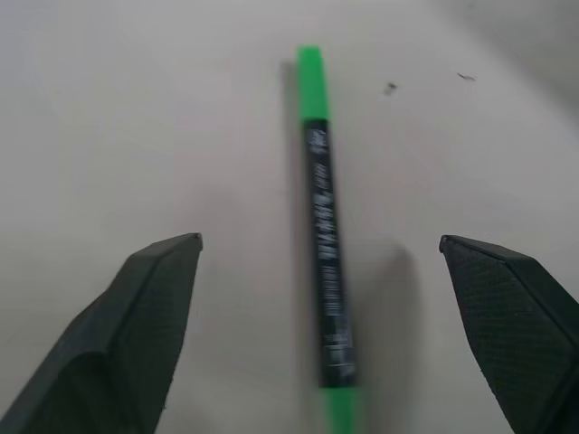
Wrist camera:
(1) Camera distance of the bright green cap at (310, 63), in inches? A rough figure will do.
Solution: 5 in
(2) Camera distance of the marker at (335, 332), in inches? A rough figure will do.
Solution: 4 in
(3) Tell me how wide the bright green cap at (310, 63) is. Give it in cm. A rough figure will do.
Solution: 1 cm
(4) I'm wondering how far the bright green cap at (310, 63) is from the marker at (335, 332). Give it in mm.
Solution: 97 mm
